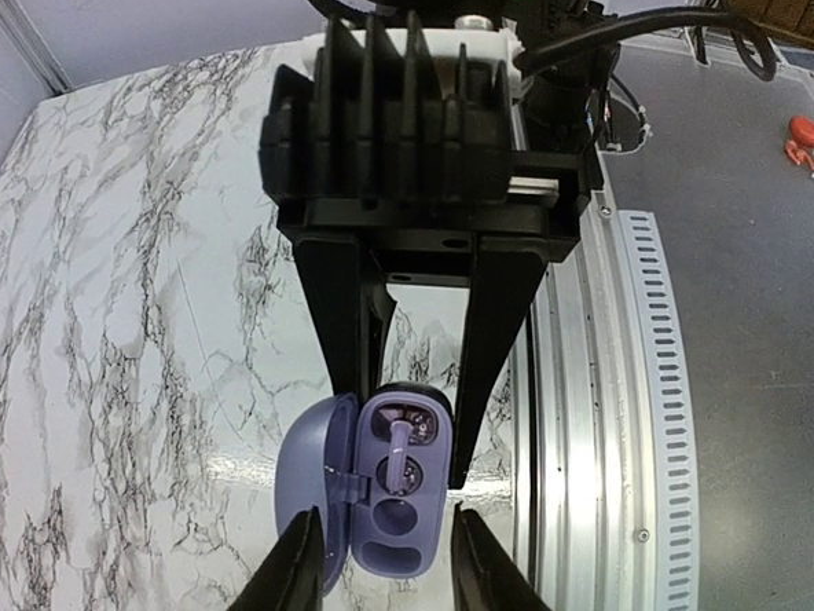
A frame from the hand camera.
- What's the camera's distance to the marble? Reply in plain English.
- In this image, the depth of the marble is roughly 370 millimeters.
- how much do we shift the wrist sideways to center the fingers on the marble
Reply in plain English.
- Laterally, the marble lies away from the gripper tips by 229 millimeters left.
